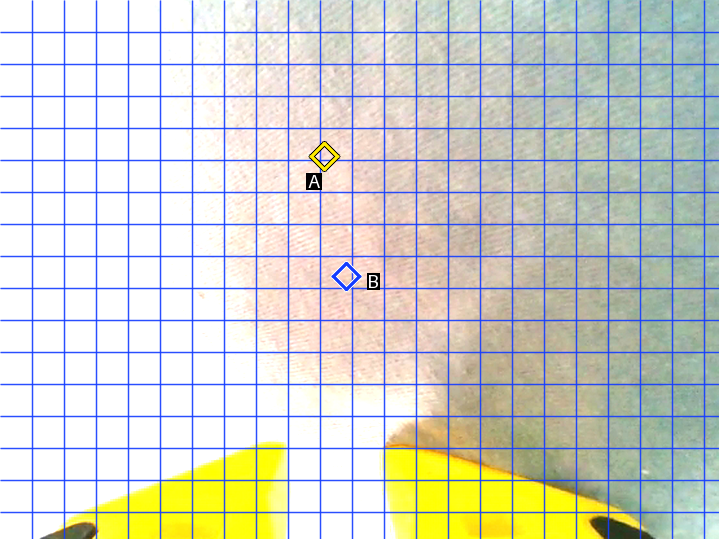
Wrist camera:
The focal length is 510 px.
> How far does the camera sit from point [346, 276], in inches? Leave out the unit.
3
